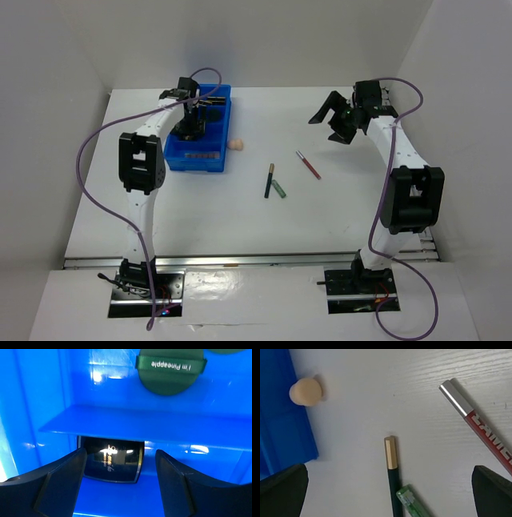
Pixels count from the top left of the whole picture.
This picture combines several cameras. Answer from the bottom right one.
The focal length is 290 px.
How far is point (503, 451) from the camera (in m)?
0.268
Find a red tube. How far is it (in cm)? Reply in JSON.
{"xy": [490, 446], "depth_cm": 27.2}
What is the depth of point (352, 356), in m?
0.360
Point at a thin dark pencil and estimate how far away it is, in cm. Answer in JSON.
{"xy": [393, 481], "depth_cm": 37.0}
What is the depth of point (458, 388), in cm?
28.5
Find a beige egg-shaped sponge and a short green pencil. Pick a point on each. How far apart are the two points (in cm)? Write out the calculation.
Beige egg-shaped sponge: pixel (306, 391), depth ~ 40.8 cm
Short green pencil: pixel (417, 510), depth ~ 35.8 cm
Difference across the image ~ 21.8 cm
Depth difference = 40.8 - 35.8 = 5.0 cm
Straight-line distance = sqrt(difference across the image**2 + depth difference**2) = sqrt(21.8**2 + 5.0**2) = 22.4 cm
